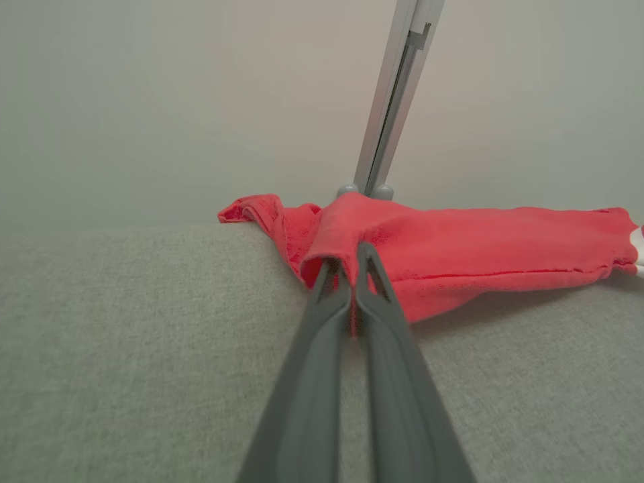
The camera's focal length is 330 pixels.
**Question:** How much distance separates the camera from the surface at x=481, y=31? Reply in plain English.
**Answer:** The distance from the camera to the surface at x=481, y=31 is 44 centimeters.

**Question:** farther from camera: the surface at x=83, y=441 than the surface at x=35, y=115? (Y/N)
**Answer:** N

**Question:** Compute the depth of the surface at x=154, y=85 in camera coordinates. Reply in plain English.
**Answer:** The surface at x=154, y=85 is at a depth of 41 centimeters.

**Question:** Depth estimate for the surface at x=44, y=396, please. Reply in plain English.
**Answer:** From where the picture was taken, the surface at x=44, y=396 is about 14 centimeters away.

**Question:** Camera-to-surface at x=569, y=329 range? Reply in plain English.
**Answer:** Relative to the camera, the surface at x=569, y=329 sits at a depth of 19 centimeters.

